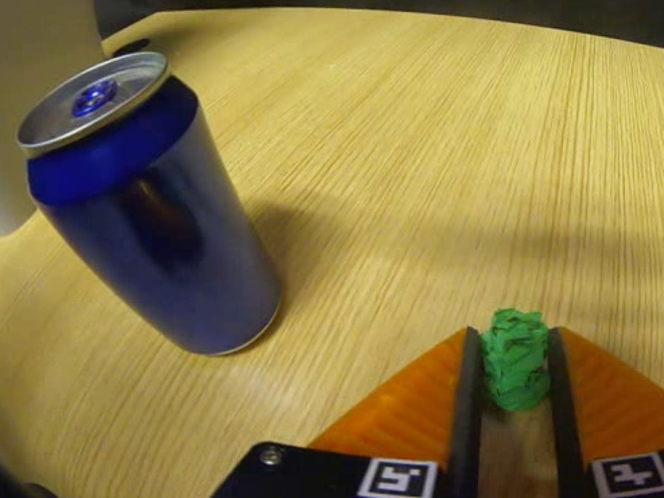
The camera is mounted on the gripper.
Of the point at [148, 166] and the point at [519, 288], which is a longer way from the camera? point at [519, 288]
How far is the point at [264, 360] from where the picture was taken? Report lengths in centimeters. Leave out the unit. 18.3
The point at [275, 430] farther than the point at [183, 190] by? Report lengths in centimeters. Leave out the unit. 3.4
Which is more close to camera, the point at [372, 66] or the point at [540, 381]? point at [540, 381]
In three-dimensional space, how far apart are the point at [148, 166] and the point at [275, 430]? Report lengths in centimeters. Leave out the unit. 11.8
